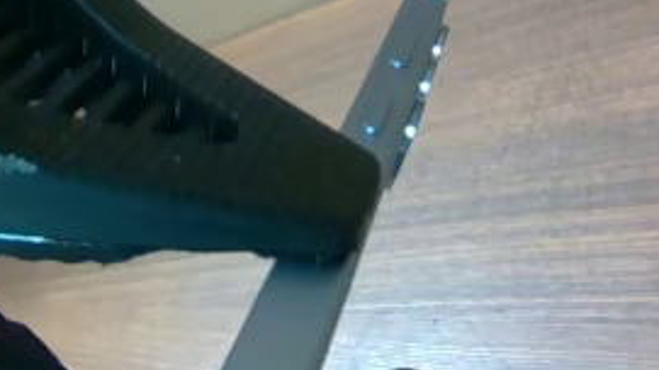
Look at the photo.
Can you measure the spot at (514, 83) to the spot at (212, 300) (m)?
Just about 0.208 m.
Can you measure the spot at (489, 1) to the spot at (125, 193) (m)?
Just about 0.458 m.
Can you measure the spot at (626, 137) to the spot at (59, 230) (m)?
Just about 0.337 m.
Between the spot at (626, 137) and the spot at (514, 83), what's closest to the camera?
The spot at (626, 137) is nearer the lens.
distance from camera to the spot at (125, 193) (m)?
The depth is 0.071 m.
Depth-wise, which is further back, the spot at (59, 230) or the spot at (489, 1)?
The spot at (489, 1) is further.
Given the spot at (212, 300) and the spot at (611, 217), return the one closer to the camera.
It looks like the spot at (611, 217) is nearer.
